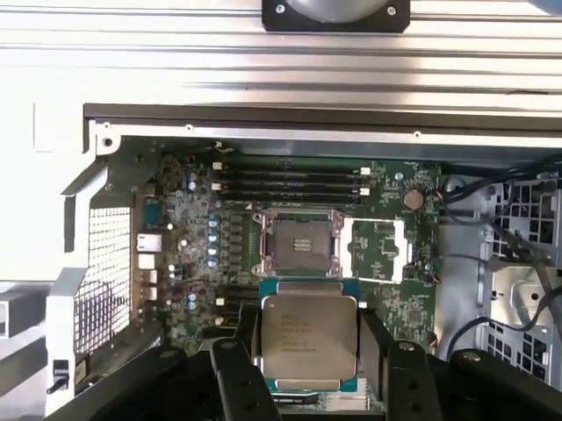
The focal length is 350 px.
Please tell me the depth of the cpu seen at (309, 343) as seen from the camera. 15.6 centimeters
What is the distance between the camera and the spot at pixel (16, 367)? 33.5 centimeters
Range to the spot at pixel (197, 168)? 36.0 centimeters
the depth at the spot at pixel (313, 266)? 36.2 centimeters
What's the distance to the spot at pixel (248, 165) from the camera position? 35.9 centimeters
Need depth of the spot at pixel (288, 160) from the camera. 36.1 centimeters
